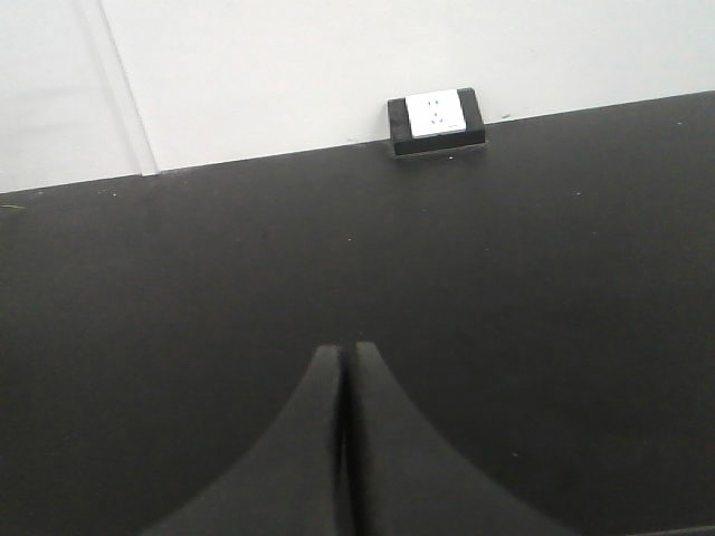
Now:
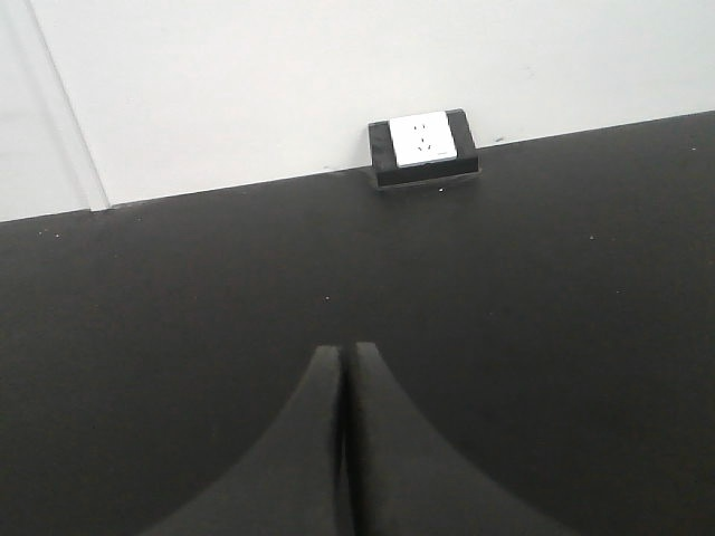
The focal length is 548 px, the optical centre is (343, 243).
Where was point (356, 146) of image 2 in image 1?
[376, 120]
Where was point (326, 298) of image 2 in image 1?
[349, 240]
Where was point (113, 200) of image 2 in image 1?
[161, 166]
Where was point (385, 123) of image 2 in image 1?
[402, 99]
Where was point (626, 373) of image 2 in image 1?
[592, 290]
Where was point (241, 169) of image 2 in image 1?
[274, 140]
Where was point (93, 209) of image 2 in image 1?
[144, 174]
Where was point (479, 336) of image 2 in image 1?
[476, 266]
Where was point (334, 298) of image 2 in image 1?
[355, 240]
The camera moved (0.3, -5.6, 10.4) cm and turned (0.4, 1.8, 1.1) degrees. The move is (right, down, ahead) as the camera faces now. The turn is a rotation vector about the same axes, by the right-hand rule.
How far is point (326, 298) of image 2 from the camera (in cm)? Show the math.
Match in image 1: (349, 240)
Lens distortion: small
Corrected for the turn = (349, 240) rotated by (-0.4, -1.8, -1.1) degrees = (332, 244)
Disparity in y = 244 − 298 = -54 px
Pixels from centre = 244 − 243 = 1 px
Depth = (focal length × move down − pixels from centre × move ahead) ÷ disparity = (548 × (-5.6) − 1 × 10.4) ÷ (-54) = (-3068.8 − 10.4) ÷ (-54) = -3079.2 ÷ (-54) = 57.0 cm
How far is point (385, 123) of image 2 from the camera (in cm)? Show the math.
Match in image 1: (402, 99)
Lens distortion: small
Corrected for the turn = (402, 99) rotated by (-0.4, -1.8, -1.1) degrees = (382, 103)
Disparity in y = 103 − 123 = -20 px
Pixels from centre = 103 − 243 = -140 px
Depth = (focal length × move down − pixels from centre × move ahead) ÷ disparity = (548 × (-5.6) − (-140) × 10.4) ÷ (-20) = (-3068.8 − (-1456)) ÷ (-20) = -1612.8 ÷ (-20) = 80.6 cm
